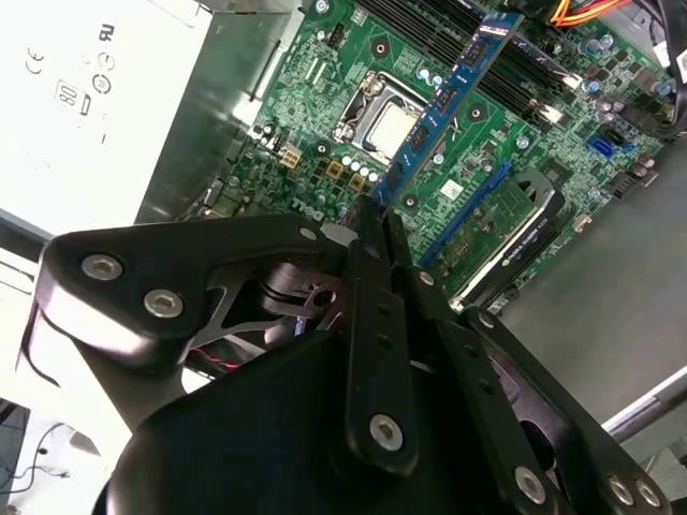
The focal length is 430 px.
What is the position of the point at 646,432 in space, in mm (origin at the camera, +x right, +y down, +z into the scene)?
(141, 83, 194)

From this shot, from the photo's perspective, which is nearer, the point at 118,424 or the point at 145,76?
the point at 118,424

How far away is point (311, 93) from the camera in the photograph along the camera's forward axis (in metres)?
0.282

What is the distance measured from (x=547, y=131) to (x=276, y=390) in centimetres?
25.8

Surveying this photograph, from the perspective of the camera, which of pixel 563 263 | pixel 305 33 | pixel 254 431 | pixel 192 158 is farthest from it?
pixel 563 263

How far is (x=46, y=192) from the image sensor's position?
17.1 centimetres

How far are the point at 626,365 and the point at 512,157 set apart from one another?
0.148 meters

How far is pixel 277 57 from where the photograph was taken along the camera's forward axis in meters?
0.274

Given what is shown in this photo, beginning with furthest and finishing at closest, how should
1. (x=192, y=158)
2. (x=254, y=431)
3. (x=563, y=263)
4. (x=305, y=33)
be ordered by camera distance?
1. (x=563, y=263)
2. (x=305, y=33)
3. (x=192, y=158)
4. (x=254, y=431)

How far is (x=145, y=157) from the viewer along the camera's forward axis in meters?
0.161

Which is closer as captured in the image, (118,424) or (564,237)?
(118,424)

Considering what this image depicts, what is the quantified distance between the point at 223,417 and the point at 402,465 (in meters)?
0.027

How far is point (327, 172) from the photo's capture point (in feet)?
0.983

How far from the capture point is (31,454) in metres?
1.699

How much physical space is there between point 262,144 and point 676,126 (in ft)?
0.814

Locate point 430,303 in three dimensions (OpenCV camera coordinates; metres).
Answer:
(0.025, 0.014, 0.119)

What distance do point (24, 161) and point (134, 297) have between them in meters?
0.135

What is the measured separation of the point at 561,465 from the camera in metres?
0.092

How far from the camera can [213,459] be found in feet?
0.188

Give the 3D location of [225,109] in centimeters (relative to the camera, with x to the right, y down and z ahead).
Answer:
(-6.4, -7.9, 23.3)

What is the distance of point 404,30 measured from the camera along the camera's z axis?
25.6 cm

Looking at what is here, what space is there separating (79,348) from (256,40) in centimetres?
18.9
